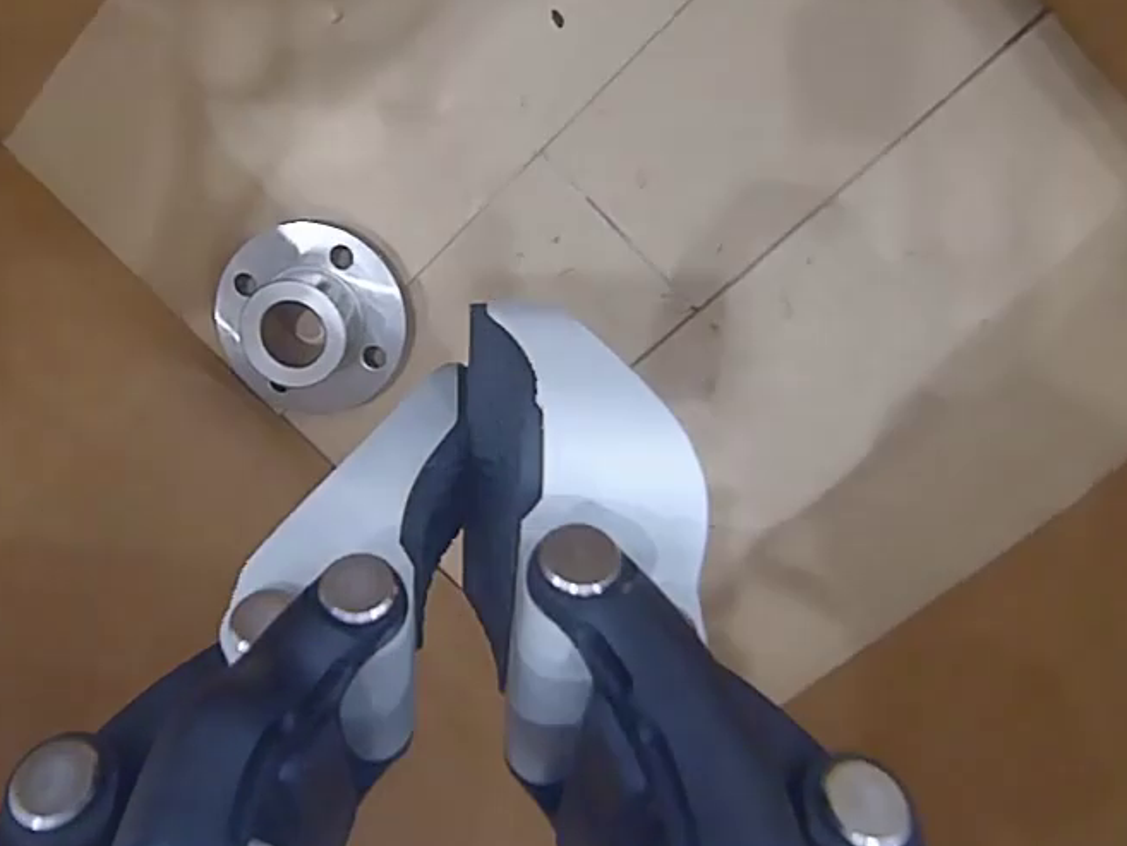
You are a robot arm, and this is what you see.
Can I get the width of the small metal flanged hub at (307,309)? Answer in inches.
2.2 in.
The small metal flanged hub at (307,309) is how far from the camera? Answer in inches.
9.5 in.
